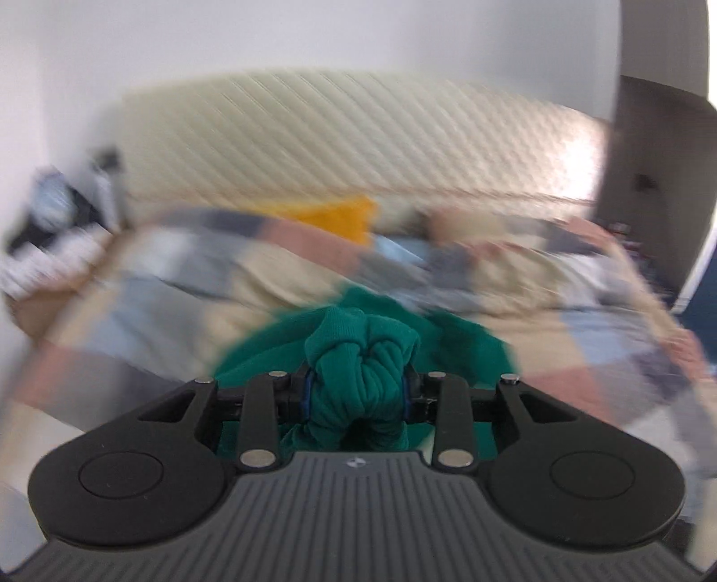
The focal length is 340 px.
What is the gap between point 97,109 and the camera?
82.0 centimetres

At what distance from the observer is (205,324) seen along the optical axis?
644mm

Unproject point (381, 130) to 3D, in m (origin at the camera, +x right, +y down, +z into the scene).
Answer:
(0.067, -0.455, 0.940)

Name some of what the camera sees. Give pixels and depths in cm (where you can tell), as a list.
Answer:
- yellow cushion [336,215]: 98.5 cm
- cream quilted headboard [358,147]: 96.1 cm
- cluttered bedside table [49,250]

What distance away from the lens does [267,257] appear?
782mm

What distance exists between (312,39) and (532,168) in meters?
0.872

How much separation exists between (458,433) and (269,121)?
1010mm

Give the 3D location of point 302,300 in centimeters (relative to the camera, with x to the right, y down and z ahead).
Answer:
(-12.6, 4.2, 74.7)

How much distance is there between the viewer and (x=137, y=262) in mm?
748

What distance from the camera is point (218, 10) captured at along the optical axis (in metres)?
0.740

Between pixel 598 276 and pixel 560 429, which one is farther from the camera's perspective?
pixel 598 276

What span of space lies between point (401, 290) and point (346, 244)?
6.95 inches

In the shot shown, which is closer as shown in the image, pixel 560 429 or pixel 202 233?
pixel 560 429

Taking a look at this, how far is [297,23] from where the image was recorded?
0.816m

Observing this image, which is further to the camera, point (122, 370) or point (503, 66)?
point (503, 66)

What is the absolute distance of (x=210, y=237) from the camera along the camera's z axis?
79.0 cm

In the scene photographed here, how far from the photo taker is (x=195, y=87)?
809mm

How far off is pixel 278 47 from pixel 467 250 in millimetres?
850
